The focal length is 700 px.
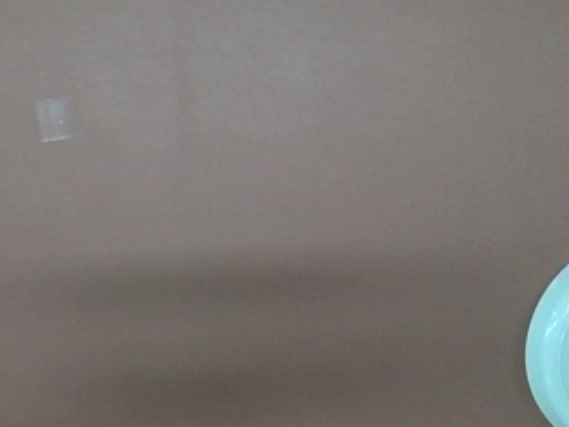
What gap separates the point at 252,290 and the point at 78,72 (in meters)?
0.21

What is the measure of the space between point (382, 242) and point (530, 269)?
0.371 feet

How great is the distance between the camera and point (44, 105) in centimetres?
51.0

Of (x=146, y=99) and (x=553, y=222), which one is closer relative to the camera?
(x=146, y=99)

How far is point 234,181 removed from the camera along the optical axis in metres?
0.53

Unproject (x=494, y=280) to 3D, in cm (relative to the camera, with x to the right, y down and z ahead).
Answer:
(15.6, 5.2, 55.5)

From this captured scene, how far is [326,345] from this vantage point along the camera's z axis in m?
0.55

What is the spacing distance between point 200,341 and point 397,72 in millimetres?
245

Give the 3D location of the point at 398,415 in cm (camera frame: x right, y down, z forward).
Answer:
(9.0, 16.0, 55.8)

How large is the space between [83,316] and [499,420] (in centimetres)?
33.9

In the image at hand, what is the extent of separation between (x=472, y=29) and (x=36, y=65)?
1.025ft

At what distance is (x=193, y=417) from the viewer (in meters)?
0.54

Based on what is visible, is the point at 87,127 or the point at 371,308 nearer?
the point at 87,127

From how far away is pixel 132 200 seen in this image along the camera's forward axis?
523 millimetres

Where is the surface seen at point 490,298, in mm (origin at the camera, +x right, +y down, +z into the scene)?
(155, 66, 555)

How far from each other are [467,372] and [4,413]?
371 mm

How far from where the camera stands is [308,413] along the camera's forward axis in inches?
21.67

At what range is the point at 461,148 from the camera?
1.782 ft

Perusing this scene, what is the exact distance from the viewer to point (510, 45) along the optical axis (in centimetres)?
54.0

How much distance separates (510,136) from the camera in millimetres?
546
